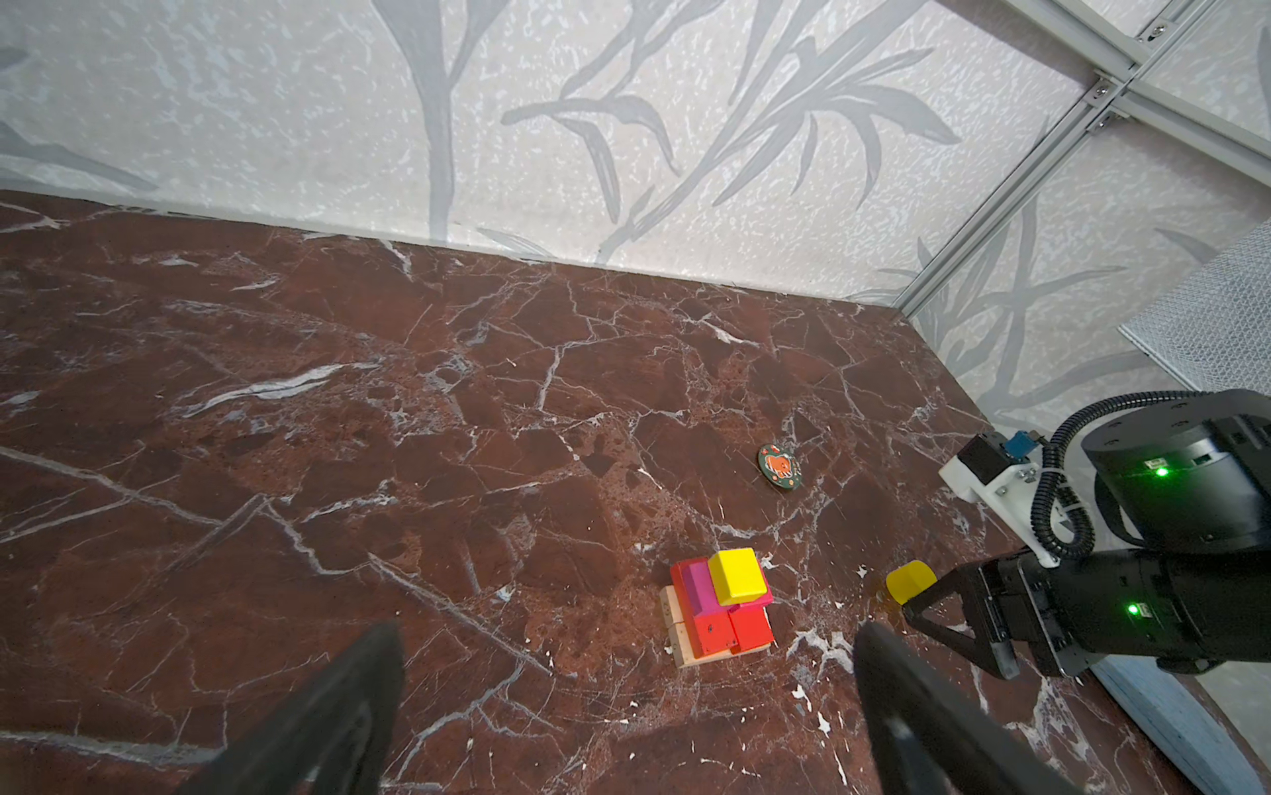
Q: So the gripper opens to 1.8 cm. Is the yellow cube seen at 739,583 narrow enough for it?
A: no
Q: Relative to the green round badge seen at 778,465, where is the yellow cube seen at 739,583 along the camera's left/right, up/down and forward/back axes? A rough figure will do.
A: left 8 cm / down 5 cm / back 16 cm
